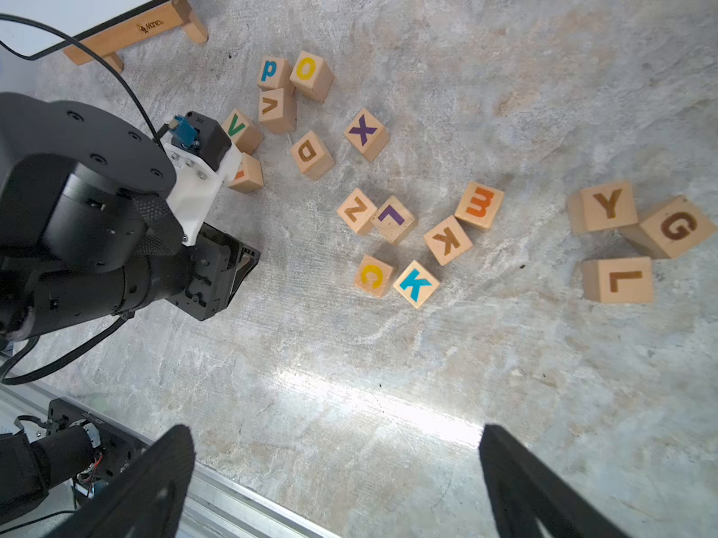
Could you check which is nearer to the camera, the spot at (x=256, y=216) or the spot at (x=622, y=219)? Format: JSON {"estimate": "spot at (x=622, y=219)"}
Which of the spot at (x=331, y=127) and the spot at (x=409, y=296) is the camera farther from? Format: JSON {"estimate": "spot at (x=331, y=127)"}
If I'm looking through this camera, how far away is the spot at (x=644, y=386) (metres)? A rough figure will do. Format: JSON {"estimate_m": 0.25}
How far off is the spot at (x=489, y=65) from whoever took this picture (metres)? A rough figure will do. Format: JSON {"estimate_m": 0.28}
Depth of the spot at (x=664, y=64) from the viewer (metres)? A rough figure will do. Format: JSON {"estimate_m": 0.24}
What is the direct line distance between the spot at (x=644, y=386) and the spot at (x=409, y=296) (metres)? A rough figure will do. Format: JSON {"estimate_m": 0.19}
